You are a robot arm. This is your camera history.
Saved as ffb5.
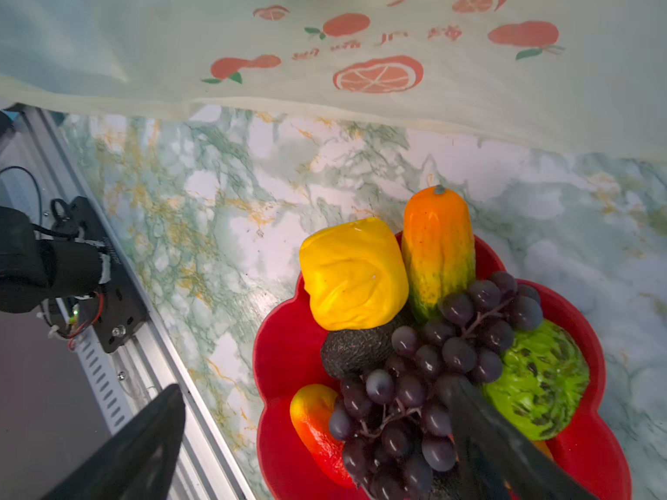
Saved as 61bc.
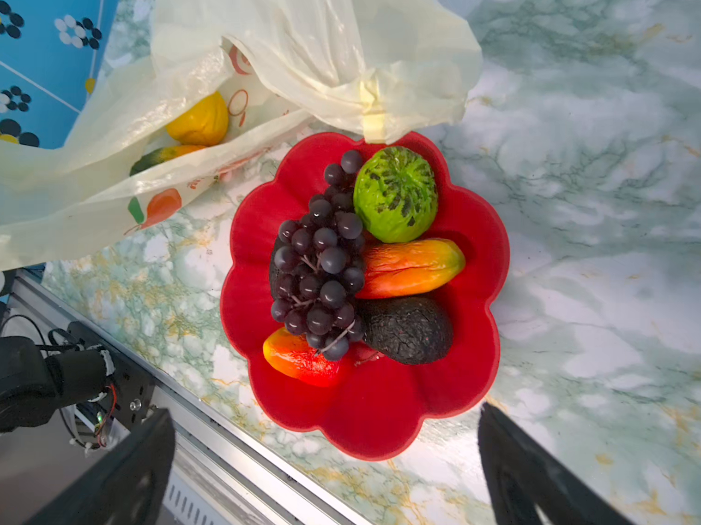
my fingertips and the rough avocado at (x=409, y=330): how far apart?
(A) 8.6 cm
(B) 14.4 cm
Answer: B
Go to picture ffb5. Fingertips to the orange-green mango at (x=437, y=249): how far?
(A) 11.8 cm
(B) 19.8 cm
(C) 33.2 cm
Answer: A
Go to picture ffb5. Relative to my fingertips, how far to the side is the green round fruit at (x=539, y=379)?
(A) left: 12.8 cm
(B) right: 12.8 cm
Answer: B
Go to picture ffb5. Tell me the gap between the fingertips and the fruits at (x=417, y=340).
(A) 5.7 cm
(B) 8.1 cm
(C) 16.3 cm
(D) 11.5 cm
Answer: D
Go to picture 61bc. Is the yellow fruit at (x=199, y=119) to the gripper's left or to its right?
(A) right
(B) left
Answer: B
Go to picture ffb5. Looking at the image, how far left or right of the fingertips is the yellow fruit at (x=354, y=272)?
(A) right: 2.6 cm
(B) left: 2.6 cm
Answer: A
